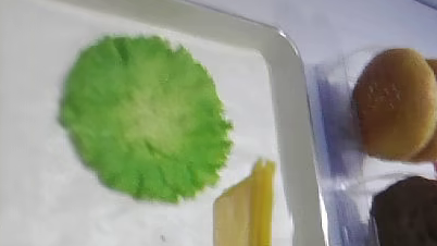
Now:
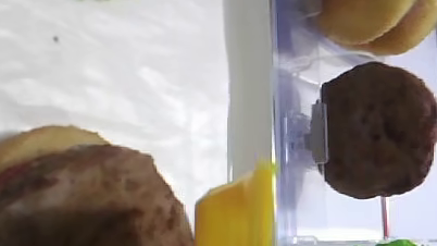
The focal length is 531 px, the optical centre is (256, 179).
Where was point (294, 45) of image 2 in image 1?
[346, 166]
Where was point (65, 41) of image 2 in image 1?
[169, 237]
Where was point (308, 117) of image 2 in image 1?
[365, 225]
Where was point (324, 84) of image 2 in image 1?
[374, 194]
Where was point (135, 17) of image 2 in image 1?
[213, 200]
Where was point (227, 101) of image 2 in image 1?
[291, 235]
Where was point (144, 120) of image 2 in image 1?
out of view
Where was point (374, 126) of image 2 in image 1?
[418, 231]
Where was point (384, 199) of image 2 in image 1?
out of view
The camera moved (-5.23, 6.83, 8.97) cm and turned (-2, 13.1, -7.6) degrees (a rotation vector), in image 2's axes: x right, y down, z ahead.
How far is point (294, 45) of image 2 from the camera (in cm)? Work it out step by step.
Match in image 1: (346, 166)
Lens distortion: small
Corrected for the turn = (346, 166) rotated by (2, -13.1, 7.6) degrees = (226, 152)
Disparity in y = 152 - 45 = 107 px
Pixels from centre = 152 - 179 = -27 px
Depth = (focal length * move down - pixels from centre * move ahead) / disparity = (531 * 6.83 - (-27) * 8.97) / 107 = (3626.73 - (-242.19)) / 107 = 3868.92 / 107 = 36.2 cm
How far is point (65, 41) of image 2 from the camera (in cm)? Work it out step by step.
Match in image 1: (169, 237)
Lens distortion: small
Corrected for the turn = (169, 237) rotated by (2, -13.1, 7.6) degrees = (32, 200)
Disparity in y = 200 - 41 = 159 px
Pixels from centre = 200 - 179 = 21 px
Depth = (focal length * move down - pixels from centre * move ahead) / disparity = (531 * 6.83 - 21 * 8.97) / 159 = (3626.73 - 188.37) / 159 = 3438.36 / 159 = 21.6 cm
